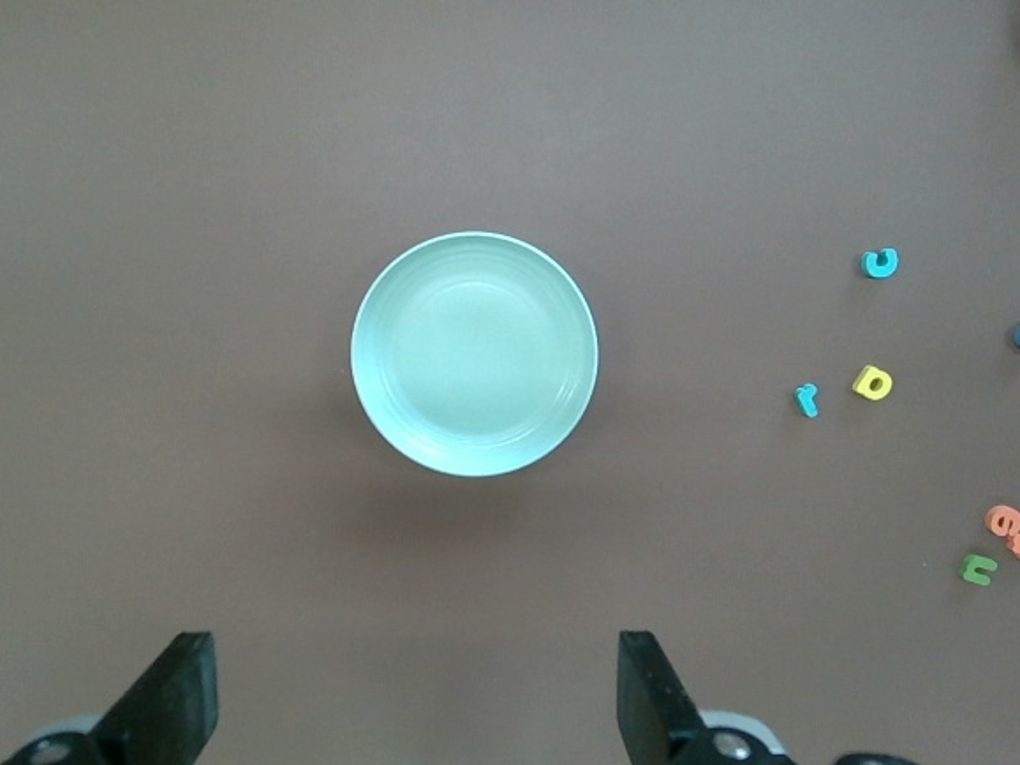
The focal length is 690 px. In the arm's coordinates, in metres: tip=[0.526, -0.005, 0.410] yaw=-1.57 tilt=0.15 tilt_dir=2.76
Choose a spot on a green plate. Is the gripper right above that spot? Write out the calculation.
Green plate: pixel (474, 344)
Spot straight below the gripper: (478, 349)
Error right in the picture ~ -0.003 m
Error up in the picture ~ 0.004 m
Picture right, in the arm's axes = (cos(yaw), sin(yaw)) = (cos(-1.57), sin(-1.57)) = (0.001, -1.000)
Picture up, in the arm's axes = (-sin(yaw), cos(yaw)) = (1.000, 0.001)
Move = error right * picture right + error up * picture up = -0.003 * (0.001, -1.000) + 0.004 * (1.000, 0.001) = (0.004, 0.003) m
New position = tip + move = (0.526, -0.005) + (0.004, 0.003) = (0.530, -0.002) m
Distance to move = sqrt(0.004**2 + 0.003**2) = 0.005 m
Lined up (within 0.02 m)? 0.005 < 0.02, so yes
